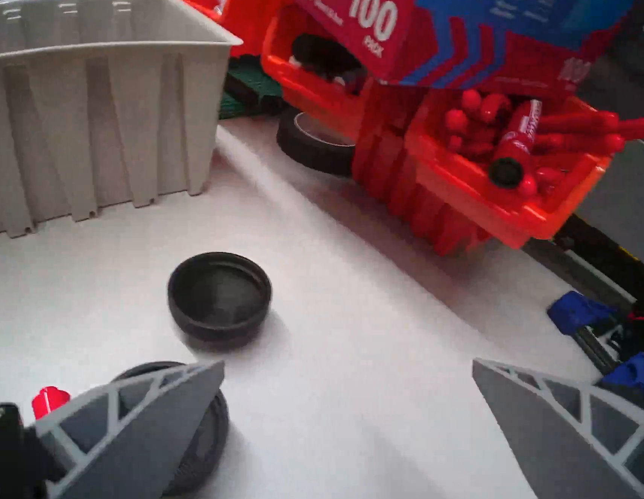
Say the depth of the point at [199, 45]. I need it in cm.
21.5 centimeters.
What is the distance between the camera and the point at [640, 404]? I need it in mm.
214 millimeters.
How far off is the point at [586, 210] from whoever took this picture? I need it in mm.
294 millimeters.
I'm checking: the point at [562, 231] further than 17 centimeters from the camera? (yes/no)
Yes.
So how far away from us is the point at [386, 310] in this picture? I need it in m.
0.266 meters.
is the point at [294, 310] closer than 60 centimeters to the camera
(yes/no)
Yes.
